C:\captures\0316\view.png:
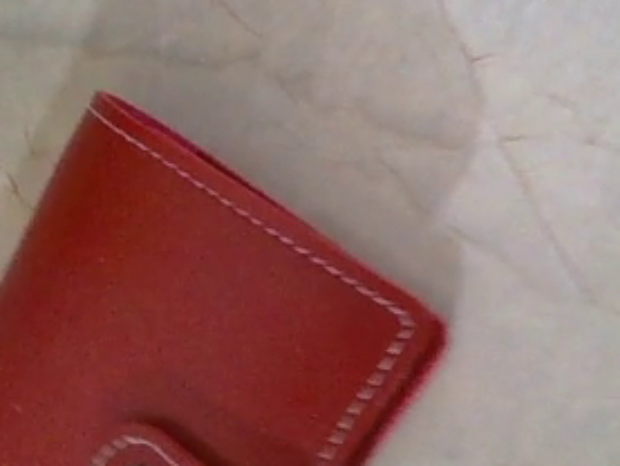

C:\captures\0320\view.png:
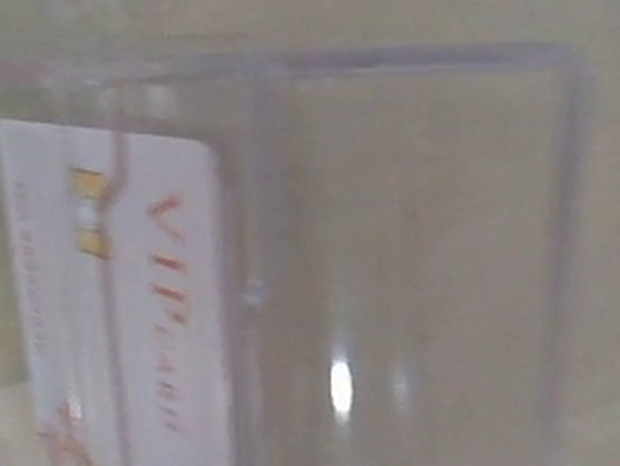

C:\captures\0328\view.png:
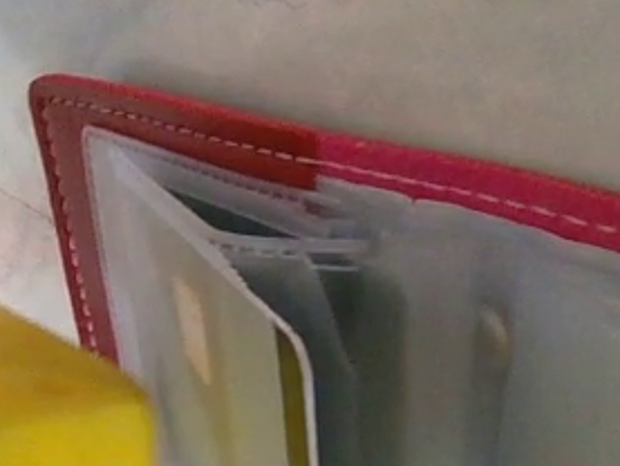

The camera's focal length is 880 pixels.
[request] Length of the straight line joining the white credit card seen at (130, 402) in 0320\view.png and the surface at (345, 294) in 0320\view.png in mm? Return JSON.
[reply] {"value_mm": 52}
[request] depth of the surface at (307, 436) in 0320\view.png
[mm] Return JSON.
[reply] {"value_mm": 161}
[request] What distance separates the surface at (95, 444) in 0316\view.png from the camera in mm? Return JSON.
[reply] {"value_mm": 150}
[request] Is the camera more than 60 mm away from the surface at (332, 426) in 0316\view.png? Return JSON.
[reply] {"value": true}
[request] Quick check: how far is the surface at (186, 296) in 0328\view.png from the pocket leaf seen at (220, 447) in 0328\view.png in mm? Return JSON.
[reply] {"value_mm": 18}
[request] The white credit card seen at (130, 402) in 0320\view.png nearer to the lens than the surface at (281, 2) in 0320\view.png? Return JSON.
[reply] {"value": true}
